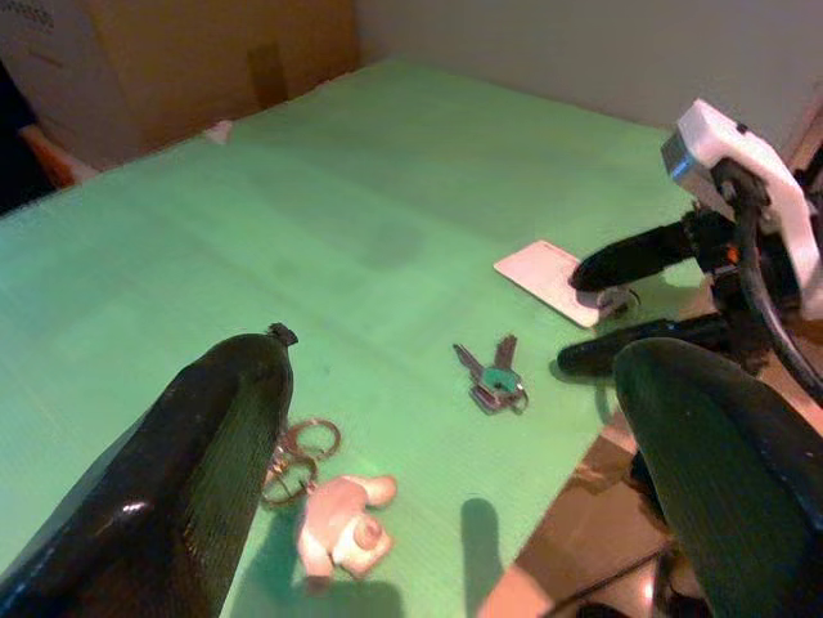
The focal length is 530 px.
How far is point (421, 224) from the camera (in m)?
0.410
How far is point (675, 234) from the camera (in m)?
0.297
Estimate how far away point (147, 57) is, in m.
0.497
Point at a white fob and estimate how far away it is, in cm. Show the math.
Position in the image: (340, 522)
Opposite edges: (343, 568), (349, 476)
Size in the image = √((349 − 343)² + (568 − 476)²) = 92 px
Physical size ≈ 3.9 cm
Distance from the camera = focal length × physical size ÷ size in the image = 530 × 3.9 ÷ 92 = 22.5 cm
